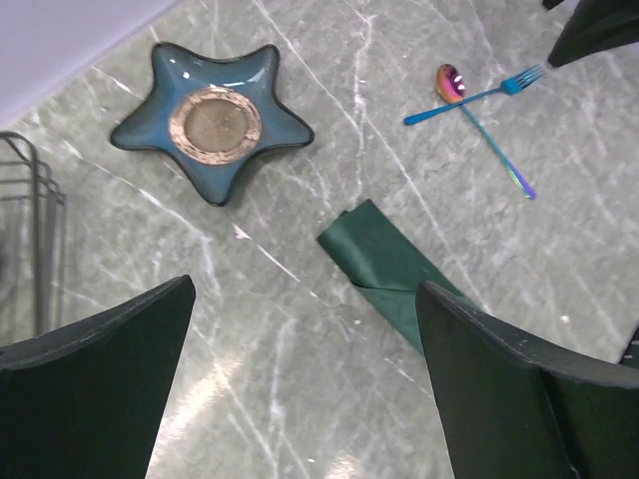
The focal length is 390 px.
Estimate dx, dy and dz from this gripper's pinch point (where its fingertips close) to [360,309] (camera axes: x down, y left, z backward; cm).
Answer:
(5.6, -5.3, -27.8)

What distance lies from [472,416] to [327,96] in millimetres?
470

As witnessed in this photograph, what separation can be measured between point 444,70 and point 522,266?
26.9 cm

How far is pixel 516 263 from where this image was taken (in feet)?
1.514

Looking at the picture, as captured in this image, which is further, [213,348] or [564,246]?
[564,246]

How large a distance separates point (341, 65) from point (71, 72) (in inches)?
13.25

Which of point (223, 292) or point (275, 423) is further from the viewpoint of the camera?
point (223, 292)

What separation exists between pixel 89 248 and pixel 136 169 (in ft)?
0.339

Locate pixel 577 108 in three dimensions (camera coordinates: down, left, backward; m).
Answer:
(-0.187, -0.363, -0.540)

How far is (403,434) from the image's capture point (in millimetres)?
394

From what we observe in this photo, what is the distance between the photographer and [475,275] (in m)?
0.452

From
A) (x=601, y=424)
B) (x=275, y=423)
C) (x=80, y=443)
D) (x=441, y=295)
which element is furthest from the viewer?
(x=275, y=423)

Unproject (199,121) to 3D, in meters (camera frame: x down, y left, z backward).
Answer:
(-0.144, 0.142, -0.464)

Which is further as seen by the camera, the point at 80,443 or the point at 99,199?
the point at 99,199

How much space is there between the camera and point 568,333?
17.43 inches

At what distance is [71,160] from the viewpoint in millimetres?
442

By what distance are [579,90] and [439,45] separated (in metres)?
0.210

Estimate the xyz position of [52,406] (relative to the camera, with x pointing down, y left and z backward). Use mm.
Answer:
(31, 50, -73)

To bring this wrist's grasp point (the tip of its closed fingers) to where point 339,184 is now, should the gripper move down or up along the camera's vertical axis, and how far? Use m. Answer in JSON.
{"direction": "up", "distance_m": 0.087}

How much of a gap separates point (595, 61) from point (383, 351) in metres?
0.534

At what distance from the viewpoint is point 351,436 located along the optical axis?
1.275ft

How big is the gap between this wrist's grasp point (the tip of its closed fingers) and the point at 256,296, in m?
0.280

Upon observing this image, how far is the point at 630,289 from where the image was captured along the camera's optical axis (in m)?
0.467

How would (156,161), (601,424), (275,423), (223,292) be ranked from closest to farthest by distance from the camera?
(601,424) → (275,423) → (223,292) → (156,161)

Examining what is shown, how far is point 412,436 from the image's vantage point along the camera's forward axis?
1.294 ft

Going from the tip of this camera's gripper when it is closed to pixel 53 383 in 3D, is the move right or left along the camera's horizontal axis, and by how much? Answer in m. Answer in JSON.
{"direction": "left", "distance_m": 0.044}

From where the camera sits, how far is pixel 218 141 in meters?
0.459
